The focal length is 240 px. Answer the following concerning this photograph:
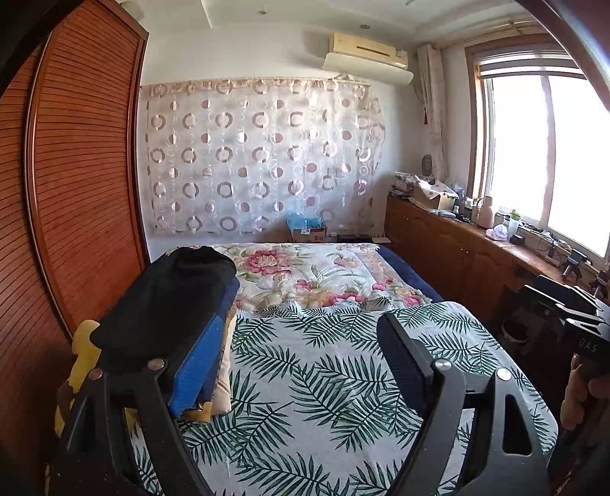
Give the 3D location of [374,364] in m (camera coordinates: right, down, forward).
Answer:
(0.118, 0.167, 0.327)

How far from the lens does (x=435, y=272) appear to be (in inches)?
60.35

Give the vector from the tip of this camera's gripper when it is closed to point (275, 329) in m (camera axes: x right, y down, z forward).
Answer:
(-0.041, 0.094, 0.270)

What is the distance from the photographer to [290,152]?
181.3cm

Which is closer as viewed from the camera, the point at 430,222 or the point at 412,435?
the point at 412,435

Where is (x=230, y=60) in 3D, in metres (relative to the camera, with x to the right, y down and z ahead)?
(-0.573, -1.636, 1.377)

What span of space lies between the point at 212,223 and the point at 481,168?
7.564 ft

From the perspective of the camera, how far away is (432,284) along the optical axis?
1.56 meters

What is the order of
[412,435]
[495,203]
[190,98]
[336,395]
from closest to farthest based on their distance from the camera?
[412,435]
[336,395]
[495,203]
[190,98]

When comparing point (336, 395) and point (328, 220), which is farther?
point (328, 220)

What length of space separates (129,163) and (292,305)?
1.00 meters

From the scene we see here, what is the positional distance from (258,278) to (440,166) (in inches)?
70.49

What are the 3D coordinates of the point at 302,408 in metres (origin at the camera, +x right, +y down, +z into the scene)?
(0.004, 0.195, 0.259)

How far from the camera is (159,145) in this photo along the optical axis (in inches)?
60.89

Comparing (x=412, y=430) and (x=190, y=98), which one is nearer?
(x=412, y=430)

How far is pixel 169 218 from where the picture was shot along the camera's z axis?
1.82m

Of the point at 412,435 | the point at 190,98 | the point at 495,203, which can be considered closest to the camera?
the point at 412,435

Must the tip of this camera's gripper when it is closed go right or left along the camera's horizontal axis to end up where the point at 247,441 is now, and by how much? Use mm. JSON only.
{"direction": "left", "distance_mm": 60}

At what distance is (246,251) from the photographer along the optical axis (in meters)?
1.34

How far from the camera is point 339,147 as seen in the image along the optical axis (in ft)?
6.07

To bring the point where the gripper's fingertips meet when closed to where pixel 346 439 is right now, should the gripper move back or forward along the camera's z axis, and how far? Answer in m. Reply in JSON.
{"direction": "forward", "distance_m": 0.084}

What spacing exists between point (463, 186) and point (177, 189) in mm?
2385

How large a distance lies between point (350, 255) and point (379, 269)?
213 mm

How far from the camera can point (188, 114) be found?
1506 mm

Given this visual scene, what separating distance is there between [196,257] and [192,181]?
1.71m

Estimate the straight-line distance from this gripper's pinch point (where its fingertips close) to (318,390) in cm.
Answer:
21.7

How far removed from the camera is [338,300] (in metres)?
0.93
